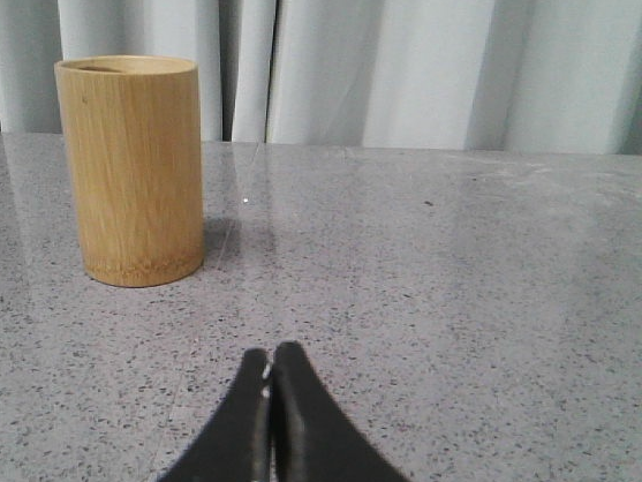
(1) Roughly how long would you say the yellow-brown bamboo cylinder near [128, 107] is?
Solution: That's around 146 millimetres.
